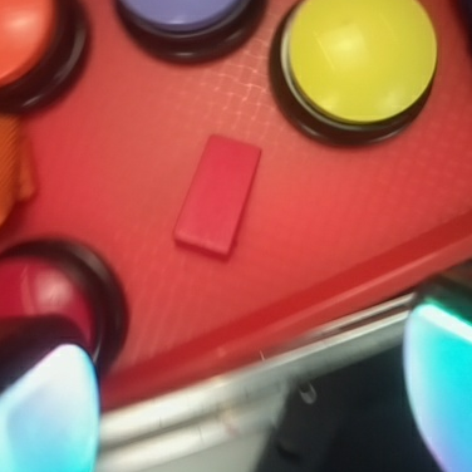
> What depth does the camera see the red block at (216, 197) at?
Its depth is about 21.0 centimeters.
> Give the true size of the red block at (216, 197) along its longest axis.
Around 5.9 centimeters long.
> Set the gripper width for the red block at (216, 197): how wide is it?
Around 2.9 centimeters across.
